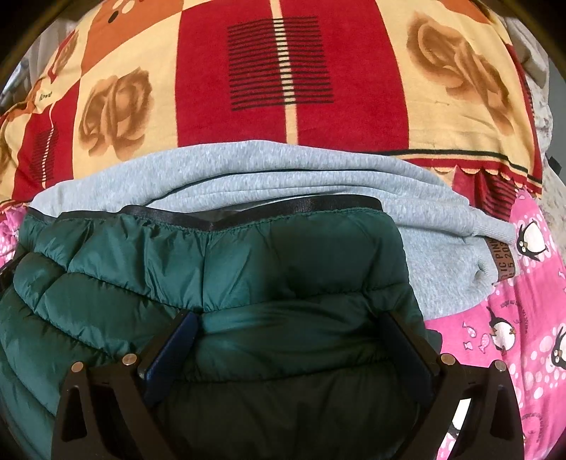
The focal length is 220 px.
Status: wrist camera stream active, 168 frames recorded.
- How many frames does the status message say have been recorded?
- 168 frames
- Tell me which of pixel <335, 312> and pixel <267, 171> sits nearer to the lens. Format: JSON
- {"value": "pixel <335, 312>"}
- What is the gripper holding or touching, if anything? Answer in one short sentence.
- The gripper's fingers are pressed against a dark green quilted puffer garment.
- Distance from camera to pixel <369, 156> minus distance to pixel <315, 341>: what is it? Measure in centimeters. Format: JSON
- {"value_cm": 9.9}
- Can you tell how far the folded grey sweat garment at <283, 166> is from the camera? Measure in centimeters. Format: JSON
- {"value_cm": 20.5}
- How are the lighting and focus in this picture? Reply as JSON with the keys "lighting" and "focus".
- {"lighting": "bright enough to see clearly", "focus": "mostly sharp"}
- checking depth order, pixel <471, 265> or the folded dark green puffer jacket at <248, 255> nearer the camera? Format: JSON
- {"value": "folded dark green puffer jacket at <248, 255>"}
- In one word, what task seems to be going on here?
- Folding
